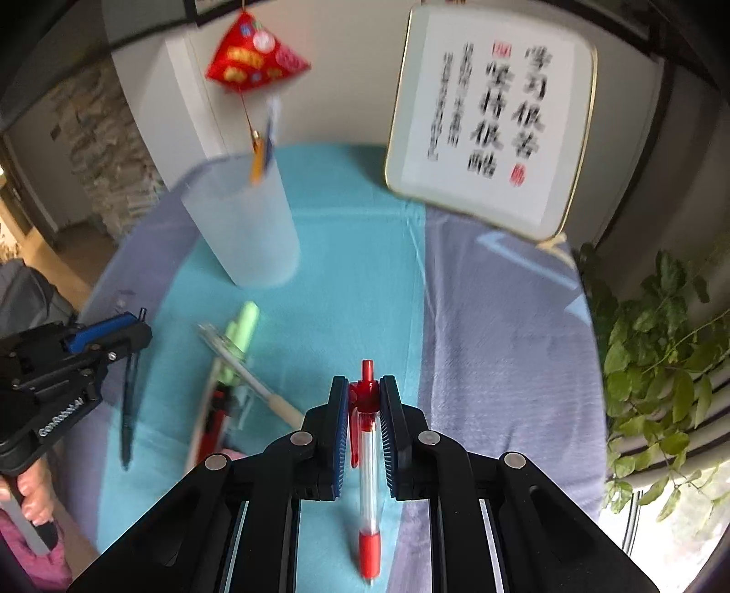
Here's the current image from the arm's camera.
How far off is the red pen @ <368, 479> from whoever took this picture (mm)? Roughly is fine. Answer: Maybe 116 mm.
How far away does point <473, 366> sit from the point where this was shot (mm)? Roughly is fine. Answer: Roughly 179 mm.
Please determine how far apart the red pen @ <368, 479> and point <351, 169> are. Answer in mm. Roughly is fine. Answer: Approximately 337 mm.
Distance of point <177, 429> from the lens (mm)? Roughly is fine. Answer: Looks like 165 mm.
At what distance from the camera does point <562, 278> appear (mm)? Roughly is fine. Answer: It's about 212 mm away.
